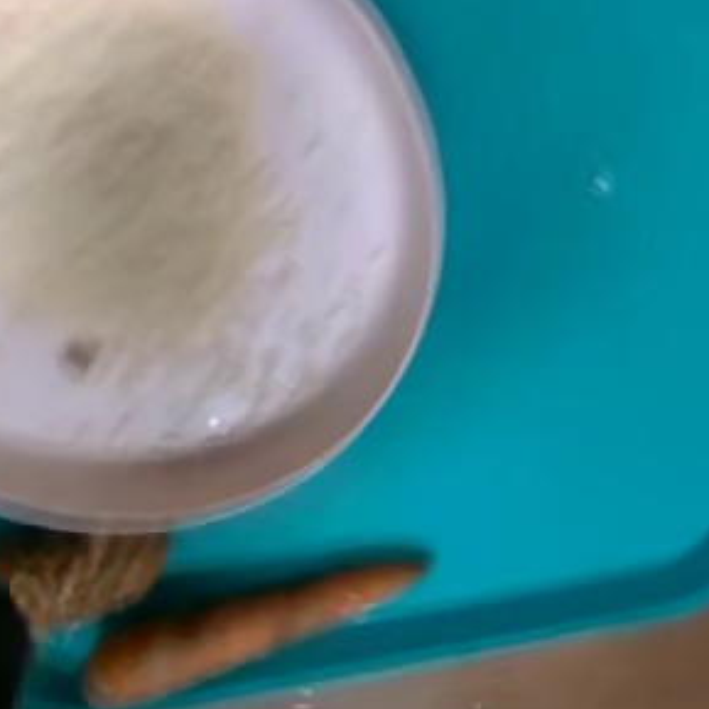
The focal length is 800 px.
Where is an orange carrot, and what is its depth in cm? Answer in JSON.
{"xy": [160, 656], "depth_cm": 27.5}
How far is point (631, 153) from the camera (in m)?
0.24
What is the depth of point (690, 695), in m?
0.34
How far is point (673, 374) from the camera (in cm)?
27.6
